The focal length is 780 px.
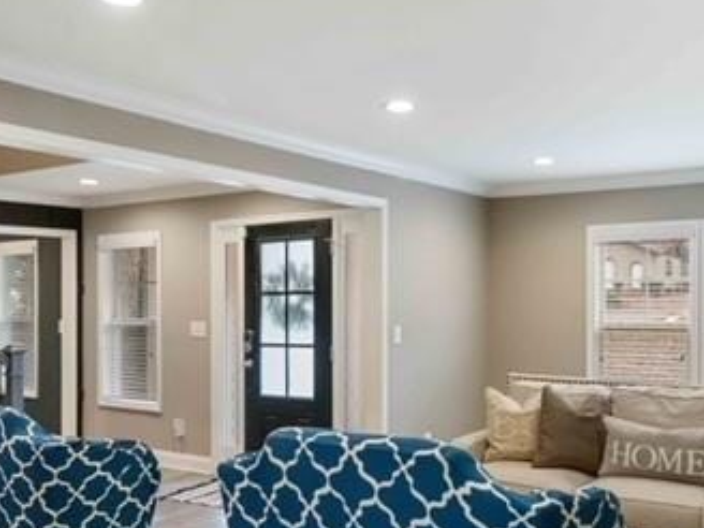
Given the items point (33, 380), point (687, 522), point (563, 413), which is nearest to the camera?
point (687, 522)

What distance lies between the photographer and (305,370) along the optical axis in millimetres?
6196

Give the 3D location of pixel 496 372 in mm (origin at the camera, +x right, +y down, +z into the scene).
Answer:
(1231, 919, 6507)

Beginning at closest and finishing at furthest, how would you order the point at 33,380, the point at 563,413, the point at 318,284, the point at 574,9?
the point at 574,9, the point at 563,413, the point at 318,284, the point at 33,380

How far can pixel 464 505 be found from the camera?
3.32 ft

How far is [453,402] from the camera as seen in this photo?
608 centimetres

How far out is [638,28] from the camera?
2.81 m

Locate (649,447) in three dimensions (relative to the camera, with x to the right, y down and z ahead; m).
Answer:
(1.57, 0.97, 3.97)

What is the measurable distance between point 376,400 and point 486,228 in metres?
1.99

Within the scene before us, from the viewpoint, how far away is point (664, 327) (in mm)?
5761

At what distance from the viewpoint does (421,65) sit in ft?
10.9

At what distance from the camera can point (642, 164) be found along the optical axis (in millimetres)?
5398

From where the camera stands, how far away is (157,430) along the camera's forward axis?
687 centimetres

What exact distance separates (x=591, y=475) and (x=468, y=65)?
2.34 meters

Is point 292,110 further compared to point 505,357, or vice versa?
point 505,357

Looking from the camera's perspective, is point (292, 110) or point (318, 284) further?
point (318, 284)

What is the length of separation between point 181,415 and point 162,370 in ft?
1.44

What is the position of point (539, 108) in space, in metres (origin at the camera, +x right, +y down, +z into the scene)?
(0.94, -0.77, 3.93)

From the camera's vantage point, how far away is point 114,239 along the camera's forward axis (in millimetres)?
7231

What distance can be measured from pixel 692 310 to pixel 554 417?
1.92 m

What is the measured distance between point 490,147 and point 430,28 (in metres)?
2.12

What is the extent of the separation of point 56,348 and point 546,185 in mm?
4611

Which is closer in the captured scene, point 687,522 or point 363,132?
point 687,522
